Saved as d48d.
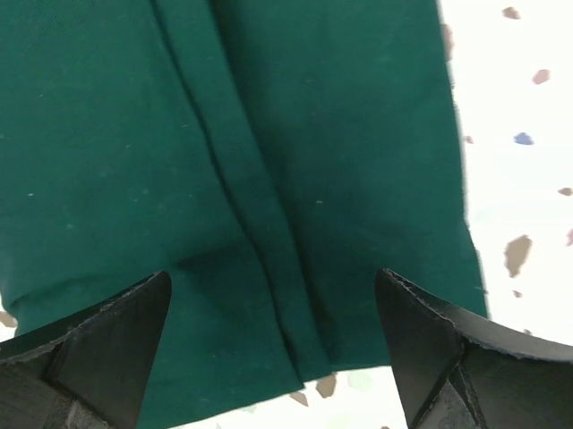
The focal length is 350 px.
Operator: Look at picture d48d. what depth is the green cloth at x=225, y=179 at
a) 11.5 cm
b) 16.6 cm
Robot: b)
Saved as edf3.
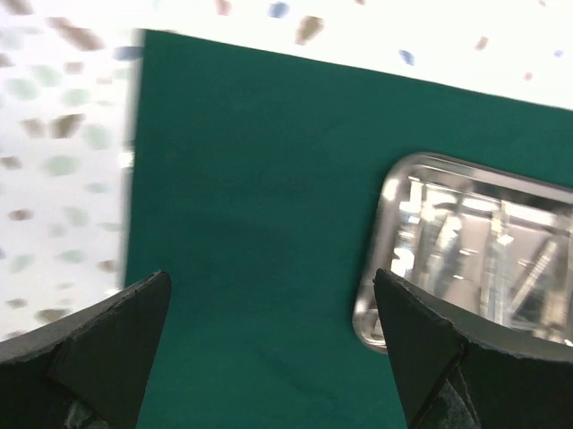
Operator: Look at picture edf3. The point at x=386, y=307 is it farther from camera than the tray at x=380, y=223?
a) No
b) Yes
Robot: a)
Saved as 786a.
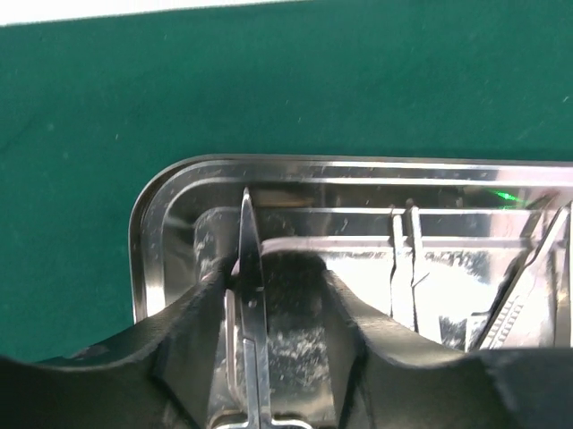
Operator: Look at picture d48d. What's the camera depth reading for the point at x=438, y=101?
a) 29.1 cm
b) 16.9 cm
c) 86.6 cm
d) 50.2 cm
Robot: b)
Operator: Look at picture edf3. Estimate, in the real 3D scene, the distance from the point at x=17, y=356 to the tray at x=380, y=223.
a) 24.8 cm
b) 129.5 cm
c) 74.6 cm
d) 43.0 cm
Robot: a)
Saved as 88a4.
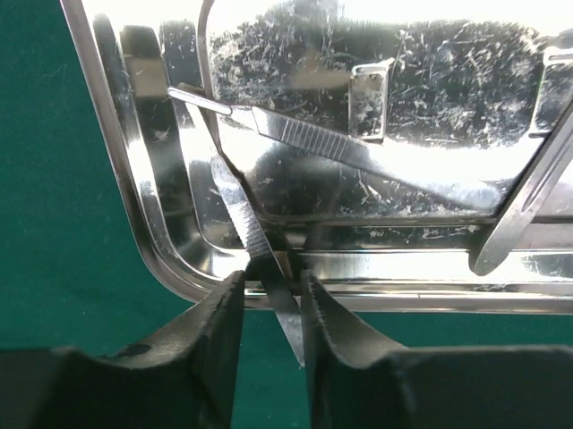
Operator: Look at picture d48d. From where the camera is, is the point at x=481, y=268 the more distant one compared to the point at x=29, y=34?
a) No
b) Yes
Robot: b)
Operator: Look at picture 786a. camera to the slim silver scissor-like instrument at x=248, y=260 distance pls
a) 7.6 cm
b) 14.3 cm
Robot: b)
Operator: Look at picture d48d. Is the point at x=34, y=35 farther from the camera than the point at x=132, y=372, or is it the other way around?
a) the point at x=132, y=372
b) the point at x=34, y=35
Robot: b)
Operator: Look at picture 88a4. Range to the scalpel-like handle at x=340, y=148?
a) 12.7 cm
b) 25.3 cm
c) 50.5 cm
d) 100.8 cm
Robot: a)
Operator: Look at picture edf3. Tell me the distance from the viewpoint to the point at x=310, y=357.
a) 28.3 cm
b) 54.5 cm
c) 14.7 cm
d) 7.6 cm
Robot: a)
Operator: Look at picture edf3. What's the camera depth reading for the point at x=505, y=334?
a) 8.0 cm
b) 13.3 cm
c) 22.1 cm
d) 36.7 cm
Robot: a)
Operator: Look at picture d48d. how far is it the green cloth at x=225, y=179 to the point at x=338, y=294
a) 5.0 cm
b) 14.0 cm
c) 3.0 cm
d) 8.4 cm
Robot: d)
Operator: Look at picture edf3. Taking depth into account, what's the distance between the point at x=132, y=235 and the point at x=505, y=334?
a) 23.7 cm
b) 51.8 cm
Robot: a)
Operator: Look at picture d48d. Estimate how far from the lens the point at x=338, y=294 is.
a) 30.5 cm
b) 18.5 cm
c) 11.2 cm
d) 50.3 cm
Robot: b)
